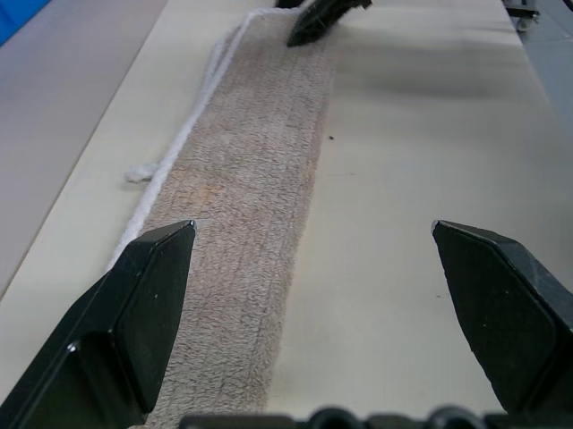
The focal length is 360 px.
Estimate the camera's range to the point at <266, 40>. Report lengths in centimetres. 34.2
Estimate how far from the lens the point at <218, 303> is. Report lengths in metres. 0.190
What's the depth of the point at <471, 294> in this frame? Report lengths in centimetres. 8.4
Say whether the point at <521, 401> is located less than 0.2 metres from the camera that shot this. Yes
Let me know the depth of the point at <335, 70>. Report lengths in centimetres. 31.1
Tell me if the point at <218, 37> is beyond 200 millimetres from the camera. Yes
